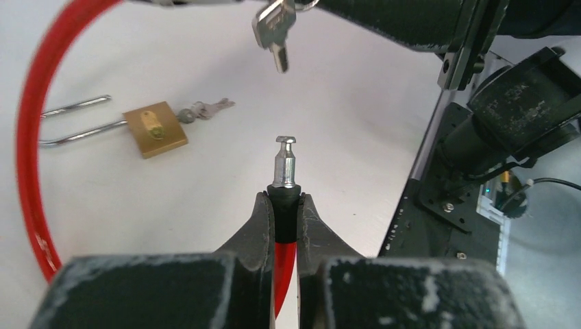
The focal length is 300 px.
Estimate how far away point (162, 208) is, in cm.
27.1
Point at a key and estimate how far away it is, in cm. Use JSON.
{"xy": [275, 18], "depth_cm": 10.8}
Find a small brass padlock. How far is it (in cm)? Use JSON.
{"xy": [154, 125], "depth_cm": 29.5}
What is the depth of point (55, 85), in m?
0.310
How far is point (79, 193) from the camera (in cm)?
26.1
